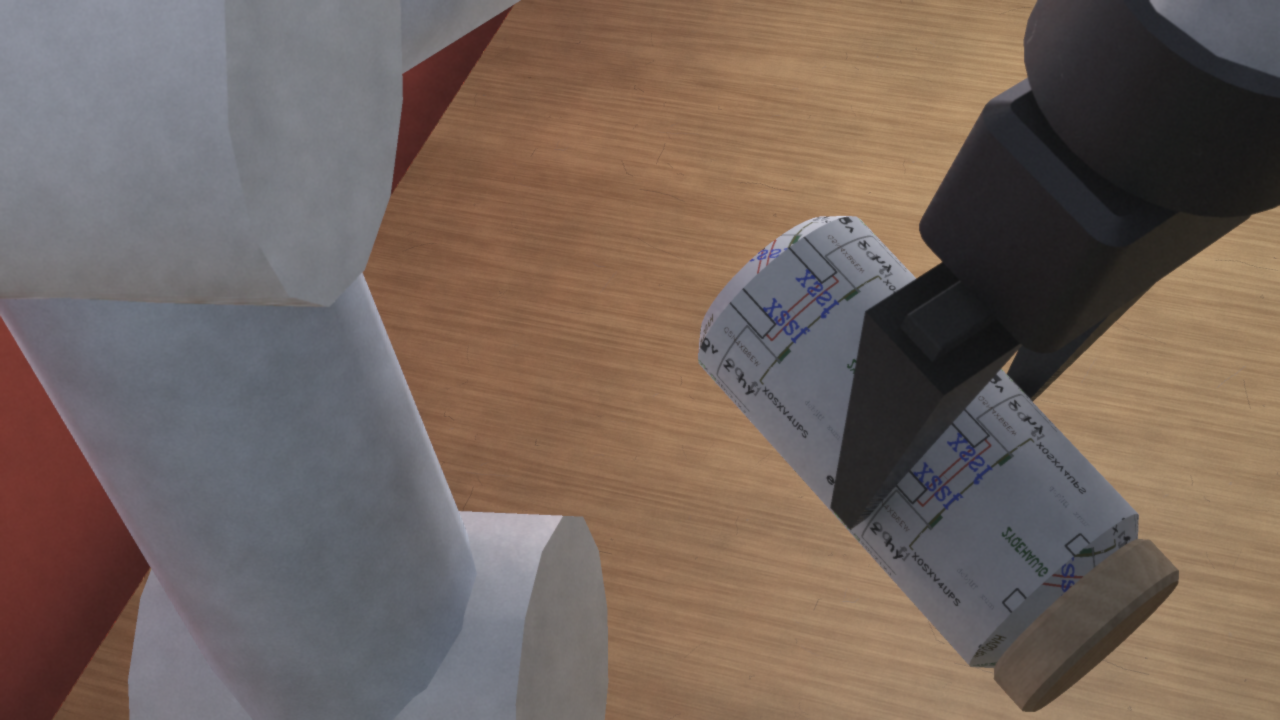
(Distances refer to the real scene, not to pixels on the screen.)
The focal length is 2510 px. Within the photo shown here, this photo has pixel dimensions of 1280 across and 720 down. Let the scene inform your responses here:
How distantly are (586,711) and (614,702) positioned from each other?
0.18 metres

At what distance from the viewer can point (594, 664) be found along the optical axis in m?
0.78

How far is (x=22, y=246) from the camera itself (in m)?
0.52

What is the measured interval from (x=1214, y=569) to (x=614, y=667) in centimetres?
23.1

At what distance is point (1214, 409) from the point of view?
1005 mm

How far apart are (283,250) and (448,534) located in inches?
7.40

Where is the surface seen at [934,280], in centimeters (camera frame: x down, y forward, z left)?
(-1.9, 58.4, -6.9)

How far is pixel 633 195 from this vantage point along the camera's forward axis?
114.4 centimetres

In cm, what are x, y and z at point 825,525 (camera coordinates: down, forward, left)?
(6.6, 99.3, -7.4)

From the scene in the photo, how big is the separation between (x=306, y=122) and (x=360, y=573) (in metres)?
0.16

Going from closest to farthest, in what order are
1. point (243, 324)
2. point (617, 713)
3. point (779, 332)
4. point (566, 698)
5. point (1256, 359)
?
point (243, 324) < point (779, 332) < point (566, 698) < point (617, 713) < point (1256, 359)

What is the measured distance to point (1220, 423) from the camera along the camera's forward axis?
3.279 feet

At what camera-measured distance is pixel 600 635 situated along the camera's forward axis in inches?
30.94

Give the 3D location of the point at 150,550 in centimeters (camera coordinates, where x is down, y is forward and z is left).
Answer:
(4.9, 64.7, 12.6)

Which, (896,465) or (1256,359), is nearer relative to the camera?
(896,465)

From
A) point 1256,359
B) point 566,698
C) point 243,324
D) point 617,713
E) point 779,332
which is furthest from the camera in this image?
point 1256,359

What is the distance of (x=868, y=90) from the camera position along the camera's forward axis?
1.17 metres

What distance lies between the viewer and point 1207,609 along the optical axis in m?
0.94

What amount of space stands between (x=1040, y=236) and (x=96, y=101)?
20.2cm

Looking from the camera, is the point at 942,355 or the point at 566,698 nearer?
the point at 942,355

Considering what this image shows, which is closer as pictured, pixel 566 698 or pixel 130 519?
pixel 130 519

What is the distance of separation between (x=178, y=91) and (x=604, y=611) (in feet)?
1.12

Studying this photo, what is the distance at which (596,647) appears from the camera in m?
0.78
